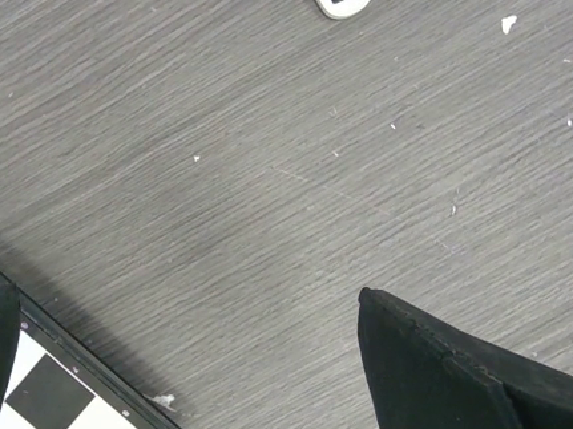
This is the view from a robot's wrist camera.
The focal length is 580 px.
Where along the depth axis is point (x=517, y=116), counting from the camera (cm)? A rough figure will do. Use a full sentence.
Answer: The range from the camera to point (x=517, y=116) is 33 cm.
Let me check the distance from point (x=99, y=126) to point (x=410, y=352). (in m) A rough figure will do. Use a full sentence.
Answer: Taking depth into account, point (x=99, y=126) and point (x=410, y=352) are 0.24 m apart.
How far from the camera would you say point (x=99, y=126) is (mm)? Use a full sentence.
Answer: The z-distance from the camera to point (x=99, y=126) is 307 mm.
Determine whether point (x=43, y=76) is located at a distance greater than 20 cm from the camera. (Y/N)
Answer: Y
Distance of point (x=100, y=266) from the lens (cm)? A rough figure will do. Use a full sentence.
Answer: The distance from the camera to point (x=100, y=266) is 31 cm.
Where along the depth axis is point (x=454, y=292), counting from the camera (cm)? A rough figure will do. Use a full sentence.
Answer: The estimated depth of point (x=454, y=292) from the camera is 33 cm.
